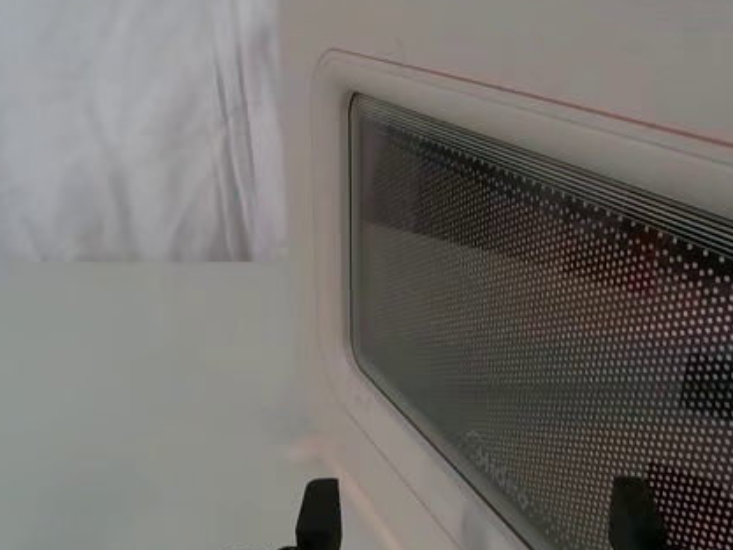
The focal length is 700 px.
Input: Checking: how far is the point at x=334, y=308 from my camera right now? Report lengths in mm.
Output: 325
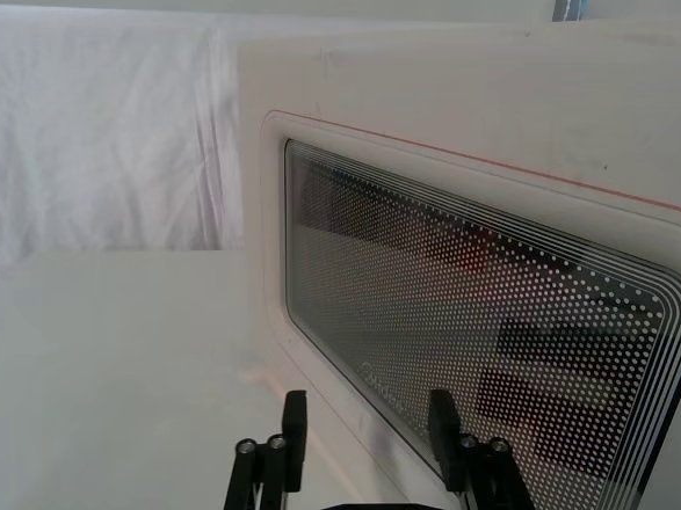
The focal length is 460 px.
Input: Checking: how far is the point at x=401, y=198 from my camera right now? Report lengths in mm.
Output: 192
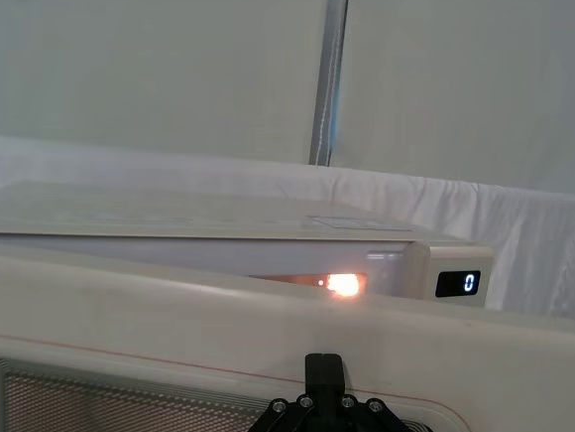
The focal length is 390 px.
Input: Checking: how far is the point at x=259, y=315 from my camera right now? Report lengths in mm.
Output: 174
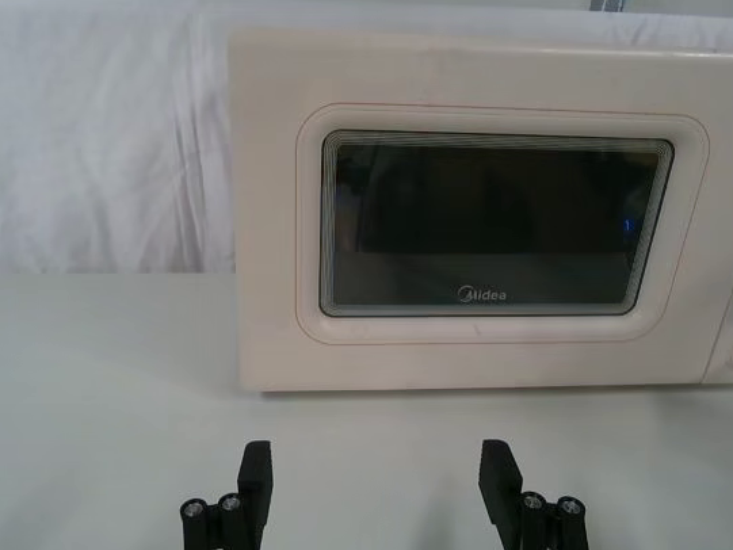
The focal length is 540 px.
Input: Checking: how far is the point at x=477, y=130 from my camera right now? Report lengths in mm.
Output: 329
